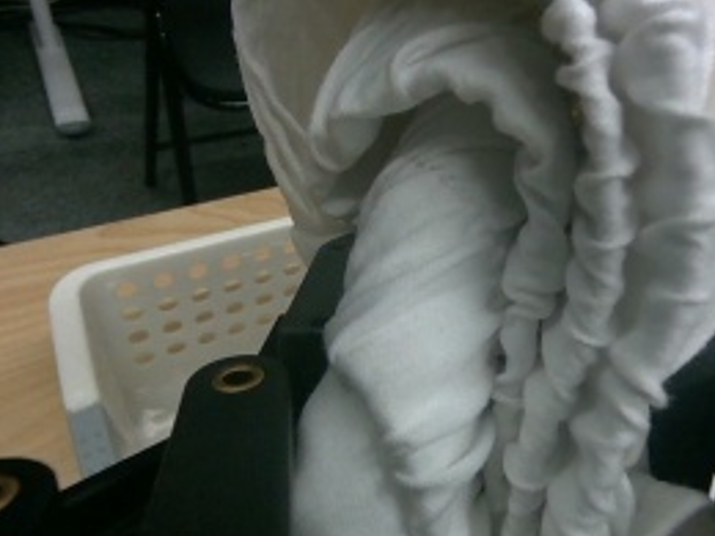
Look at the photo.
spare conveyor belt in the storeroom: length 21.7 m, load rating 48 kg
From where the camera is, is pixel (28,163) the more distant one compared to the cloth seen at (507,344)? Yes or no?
yes
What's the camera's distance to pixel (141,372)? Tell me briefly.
Depth: 30 cm.
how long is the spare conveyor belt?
The spare conveyor belt is 21.7 m long.
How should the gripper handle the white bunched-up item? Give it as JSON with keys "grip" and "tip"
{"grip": "gentle but secure pinch on a thick fold", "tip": "lift slowly so it doesn't snag or slip"}
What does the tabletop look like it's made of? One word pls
Wood
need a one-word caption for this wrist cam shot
Laundry
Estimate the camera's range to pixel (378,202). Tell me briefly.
The camera is 8 cm from pixel (378,202).
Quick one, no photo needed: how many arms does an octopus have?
An octopus has eight arms.
